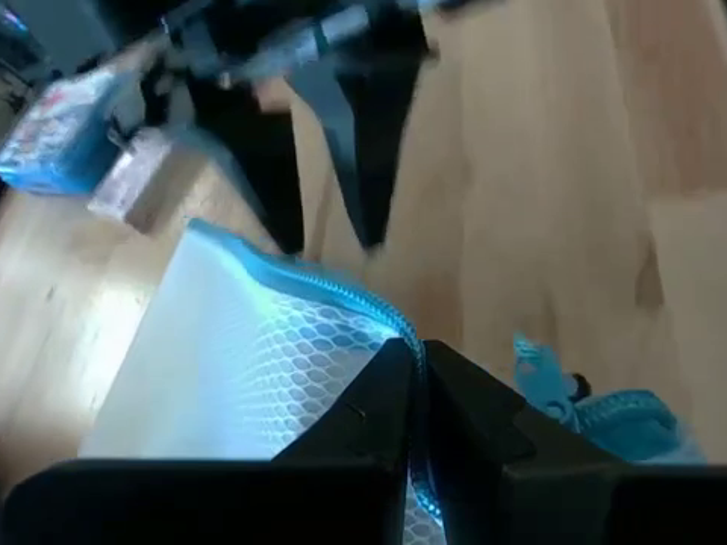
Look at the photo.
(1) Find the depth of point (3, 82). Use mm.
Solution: 3422
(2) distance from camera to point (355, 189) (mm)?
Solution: 193
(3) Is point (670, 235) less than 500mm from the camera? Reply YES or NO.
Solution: YES
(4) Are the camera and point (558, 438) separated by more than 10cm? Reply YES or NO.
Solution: NO
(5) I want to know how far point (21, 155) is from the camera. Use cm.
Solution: 52.0
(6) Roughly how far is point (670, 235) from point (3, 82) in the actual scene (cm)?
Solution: 435.4
